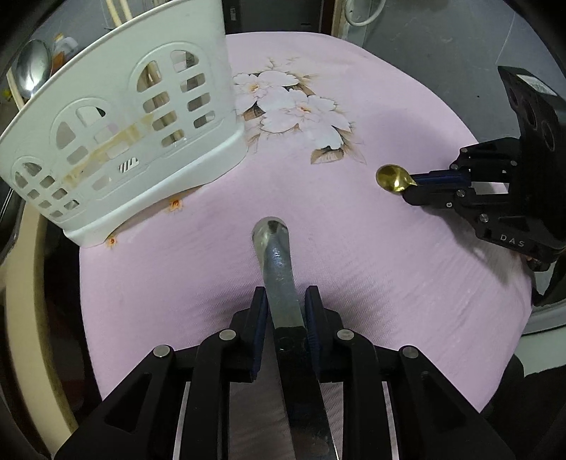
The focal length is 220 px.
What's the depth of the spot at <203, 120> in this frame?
About 11.5 cm
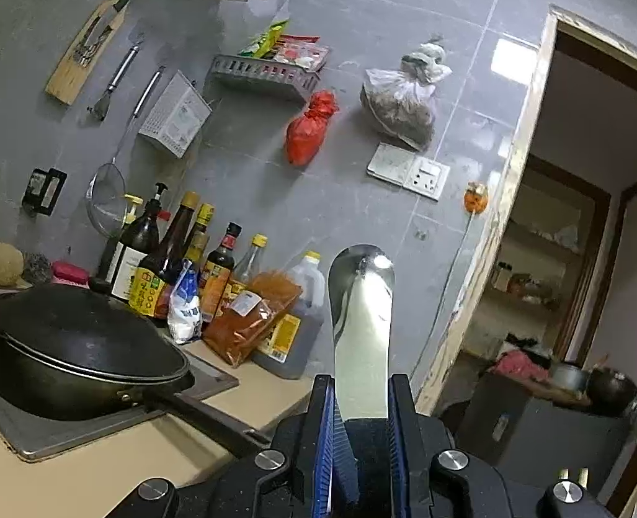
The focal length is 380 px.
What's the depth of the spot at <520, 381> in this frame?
About 116.6 cm
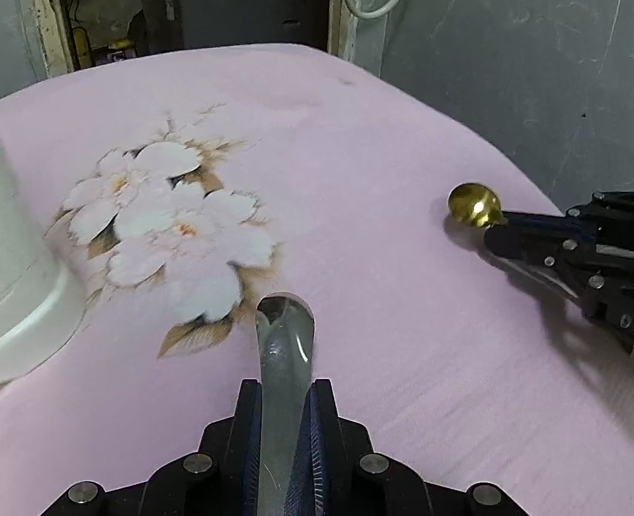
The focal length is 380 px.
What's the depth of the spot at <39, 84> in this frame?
About 35.0 cm
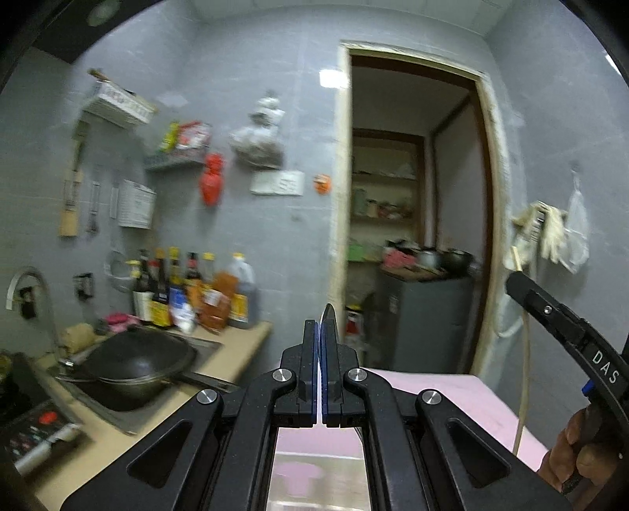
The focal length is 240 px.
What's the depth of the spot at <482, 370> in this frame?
About 84.0 cm
